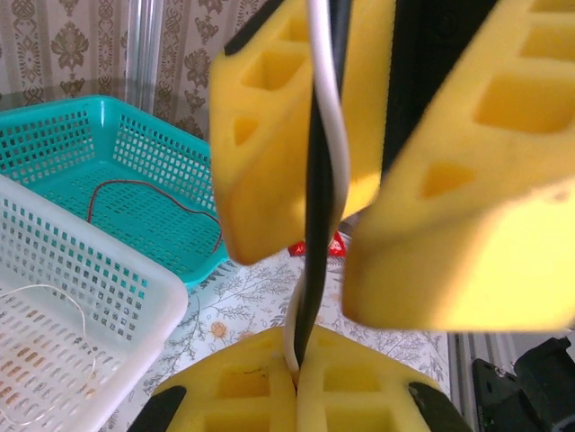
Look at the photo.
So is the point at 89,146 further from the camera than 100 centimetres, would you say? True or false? False
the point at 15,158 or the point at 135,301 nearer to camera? The point at 135,301
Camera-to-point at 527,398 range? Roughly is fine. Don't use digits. Thirty-eight centimetres
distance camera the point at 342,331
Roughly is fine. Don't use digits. Forty-seven centimetres
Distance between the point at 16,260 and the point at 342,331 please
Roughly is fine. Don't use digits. Thirty-nine centimetres
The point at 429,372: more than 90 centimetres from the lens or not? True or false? False
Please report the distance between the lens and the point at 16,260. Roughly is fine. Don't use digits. Thirty-six centimetres
